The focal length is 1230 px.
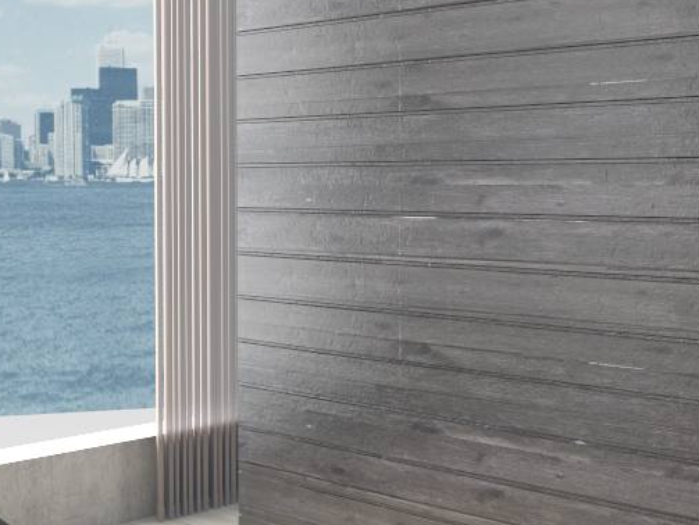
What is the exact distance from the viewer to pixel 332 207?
3287 mm

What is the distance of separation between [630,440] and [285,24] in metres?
1.49

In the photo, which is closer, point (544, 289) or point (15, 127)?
point (544, 289)

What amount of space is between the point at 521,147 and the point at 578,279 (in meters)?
0.34

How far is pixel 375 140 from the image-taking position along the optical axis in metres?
3.16

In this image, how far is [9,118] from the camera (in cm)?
3143

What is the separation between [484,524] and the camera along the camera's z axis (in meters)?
2.97

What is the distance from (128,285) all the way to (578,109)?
3041 cm

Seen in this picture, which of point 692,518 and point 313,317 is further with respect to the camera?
point 313,317

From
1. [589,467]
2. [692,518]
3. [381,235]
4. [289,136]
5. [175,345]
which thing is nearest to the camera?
[692,518]

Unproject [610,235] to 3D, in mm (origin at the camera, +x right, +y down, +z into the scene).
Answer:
(571, -59, 2668)

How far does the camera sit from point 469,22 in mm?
2920

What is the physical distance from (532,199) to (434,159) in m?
0.32

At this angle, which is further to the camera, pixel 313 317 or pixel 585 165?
pixel 313 317

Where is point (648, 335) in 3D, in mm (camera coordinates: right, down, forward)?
(640, 156, 2619)

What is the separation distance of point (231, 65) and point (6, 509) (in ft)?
5.13

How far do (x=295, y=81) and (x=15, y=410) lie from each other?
30.1m

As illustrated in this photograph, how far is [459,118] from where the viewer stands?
9.70 ft

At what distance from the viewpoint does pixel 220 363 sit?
4.14 metres

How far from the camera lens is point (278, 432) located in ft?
11.4

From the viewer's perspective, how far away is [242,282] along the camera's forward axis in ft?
11.7

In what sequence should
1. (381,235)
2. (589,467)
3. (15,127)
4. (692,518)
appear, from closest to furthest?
(692,518), (589,467), (381,235), (15,127)

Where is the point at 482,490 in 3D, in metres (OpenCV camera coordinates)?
(0.32, 0.55, 2.96)
